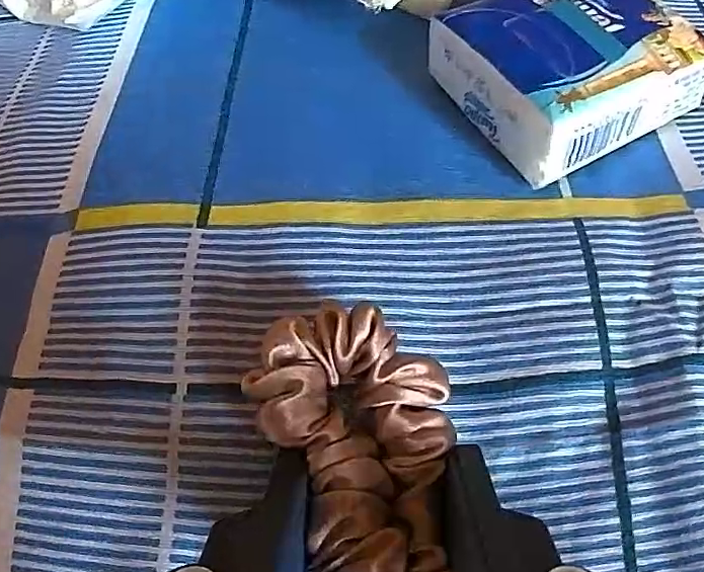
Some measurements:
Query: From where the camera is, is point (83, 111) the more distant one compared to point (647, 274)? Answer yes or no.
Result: Yes
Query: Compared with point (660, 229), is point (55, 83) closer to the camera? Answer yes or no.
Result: No
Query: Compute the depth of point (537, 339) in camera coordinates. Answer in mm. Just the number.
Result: 133
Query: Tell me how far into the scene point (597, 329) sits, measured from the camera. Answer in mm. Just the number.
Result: 134
